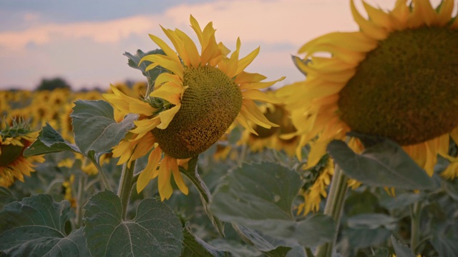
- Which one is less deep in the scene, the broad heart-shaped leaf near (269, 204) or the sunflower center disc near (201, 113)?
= broad heart-shaped leaf
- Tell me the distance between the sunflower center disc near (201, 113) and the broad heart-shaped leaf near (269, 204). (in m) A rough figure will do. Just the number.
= 0.3
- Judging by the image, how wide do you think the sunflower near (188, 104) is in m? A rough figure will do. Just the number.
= 0.3
